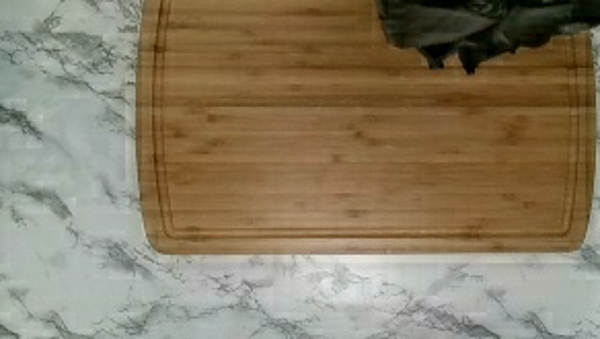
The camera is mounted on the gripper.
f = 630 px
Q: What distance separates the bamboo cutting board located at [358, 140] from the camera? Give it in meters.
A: 0.577
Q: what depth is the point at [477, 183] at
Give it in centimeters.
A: 56.8
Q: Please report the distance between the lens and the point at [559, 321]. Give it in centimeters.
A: 57.2
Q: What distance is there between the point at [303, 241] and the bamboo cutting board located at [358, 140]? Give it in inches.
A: 4.1
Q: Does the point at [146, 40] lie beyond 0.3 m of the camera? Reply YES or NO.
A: YES
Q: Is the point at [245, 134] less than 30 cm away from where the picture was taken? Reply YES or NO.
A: NO
